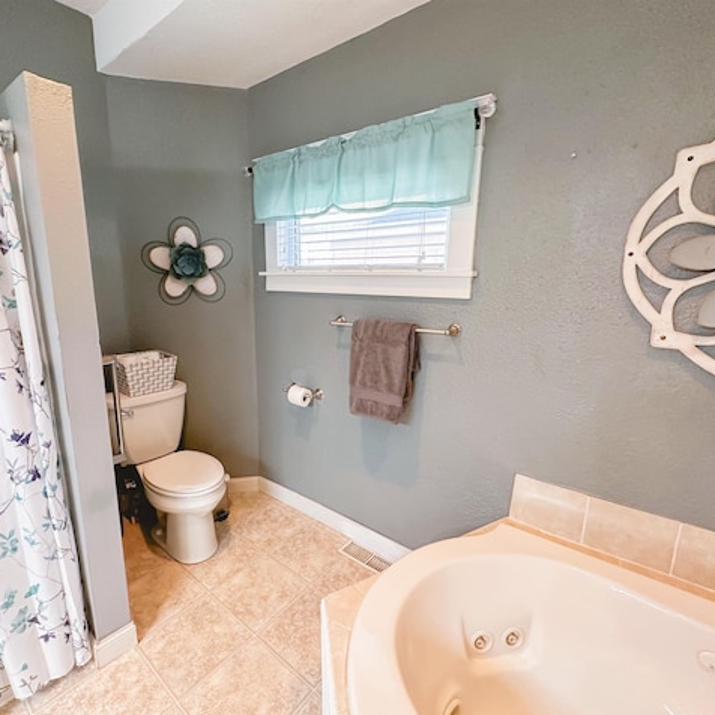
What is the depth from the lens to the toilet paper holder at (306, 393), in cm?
200.7
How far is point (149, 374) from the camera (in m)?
1.886
